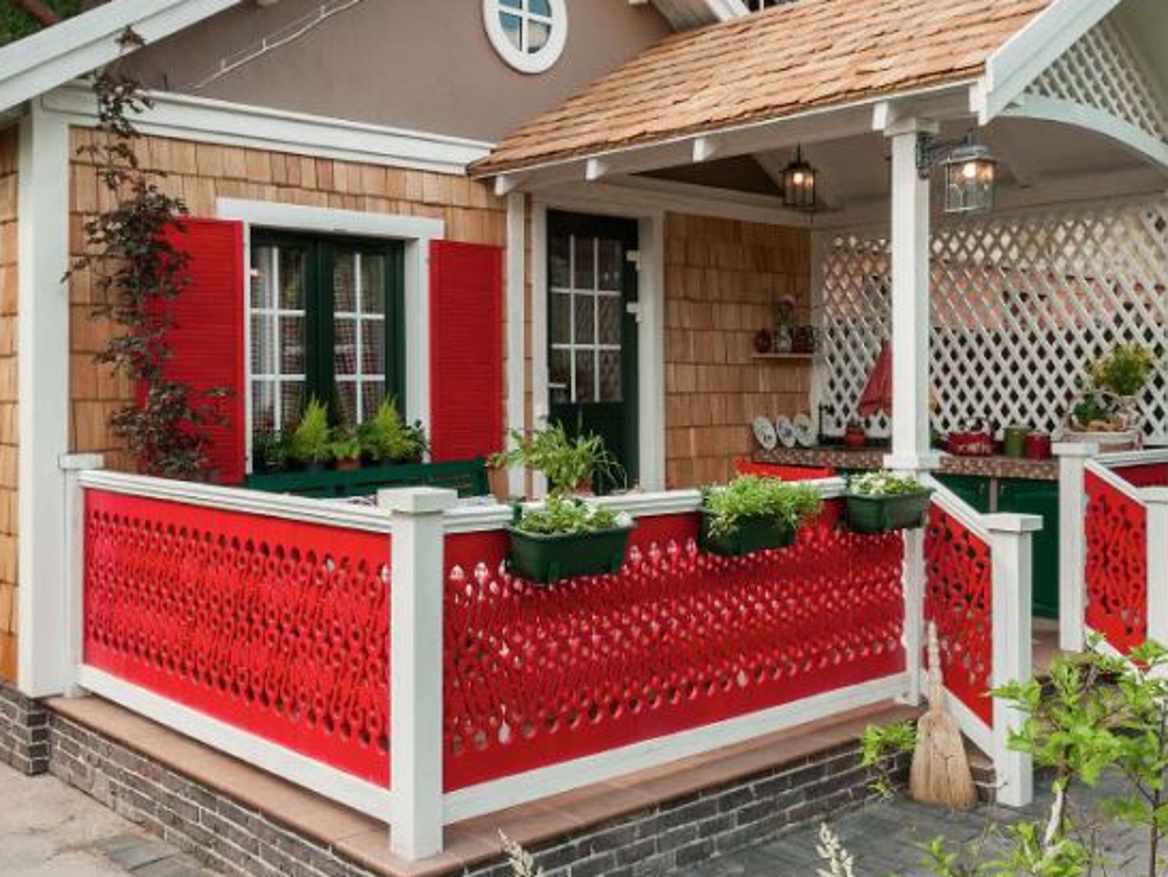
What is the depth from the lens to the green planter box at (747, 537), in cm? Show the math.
Edge pixels: (697, 537), (797, 535)
Actual span parallel to the image plane ~ 34.6 cm
Span in pixels = sqrt((797 - 697)**2 + (537 - 535)**2) = 100 px
Focal length ~ 1220 px
Distance from the camera = focal length * actual span / span in pixels = 1220 * 34.6 / 100 = 422.1 cm
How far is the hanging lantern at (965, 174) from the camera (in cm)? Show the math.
Edge pixels: (968, 136), (968, 214)
Actual span parallel to the image plane ~ 33.5 cm
Span in pixels = 214 - 136 = 78 px
Distance from the camera = focal length * actual span / span in pixels = 1220 * 33.5 / 78 = 524.0 cm
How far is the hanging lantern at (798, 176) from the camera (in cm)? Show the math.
Edge pixels: (800, 149), (800, 210)
Actual span parallel to the image plane ~ 35.5 cm
Span in pixels = 210 - 149 = 61 px
Distance from the camera = focal length * actual span / span in pixels = 1220 * 35.5 / 61 = 710.0 cm
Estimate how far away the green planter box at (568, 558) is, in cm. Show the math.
Edge pixels: (506, 557), (626, 554)
Actual span parallel to the image plane ~ 36.2 cm
Span in pixels = sqrt((626 - 506)**2 + (557 - 554)**2) = 120 px
Distance from the camera = focal length * actual span / span in pixels = 1220 * 36.2 / 120 = 368.0 cm
